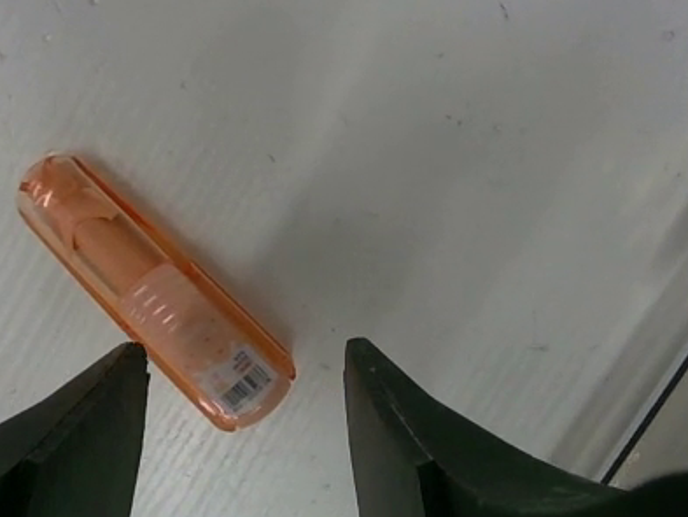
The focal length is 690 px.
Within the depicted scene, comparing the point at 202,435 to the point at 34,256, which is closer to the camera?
the point at 34,256

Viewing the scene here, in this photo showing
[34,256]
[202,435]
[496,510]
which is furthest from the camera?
[202,435]

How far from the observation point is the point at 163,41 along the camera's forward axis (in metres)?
0.164

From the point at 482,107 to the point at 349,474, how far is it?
10.8 centimetres

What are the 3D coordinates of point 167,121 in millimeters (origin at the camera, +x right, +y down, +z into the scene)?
(-44, -34, 169)

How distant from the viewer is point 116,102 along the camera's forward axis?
0.165 metres

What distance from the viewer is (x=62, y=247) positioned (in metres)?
0.163

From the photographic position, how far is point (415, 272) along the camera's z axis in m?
0.191

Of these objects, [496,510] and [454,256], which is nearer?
[496,510]

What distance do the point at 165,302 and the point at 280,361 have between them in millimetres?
34

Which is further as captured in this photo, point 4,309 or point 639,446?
point 639,446

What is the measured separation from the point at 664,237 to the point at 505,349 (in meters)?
0.054

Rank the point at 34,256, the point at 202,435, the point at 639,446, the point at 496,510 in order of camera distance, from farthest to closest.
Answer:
1. the point at 639,446
2. the point at 202,435
3. the point at 34,256
4. the point at 496,510

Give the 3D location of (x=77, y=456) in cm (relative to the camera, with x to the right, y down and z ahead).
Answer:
(-3.6, 2.7, 9.1)

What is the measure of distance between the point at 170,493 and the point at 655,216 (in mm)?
156

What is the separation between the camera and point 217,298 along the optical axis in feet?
0.569

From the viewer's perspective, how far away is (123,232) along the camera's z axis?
0.537 ft

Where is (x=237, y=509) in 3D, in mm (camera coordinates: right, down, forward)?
(-31, 73, 197)

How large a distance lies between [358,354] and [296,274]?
55mm

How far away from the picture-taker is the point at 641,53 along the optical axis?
0.189 meters

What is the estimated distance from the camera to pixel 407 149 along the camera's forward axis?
0.599 feet

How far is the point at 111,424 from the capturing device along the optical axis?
11.0cm

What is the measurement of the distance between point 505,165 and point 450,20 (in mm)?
40
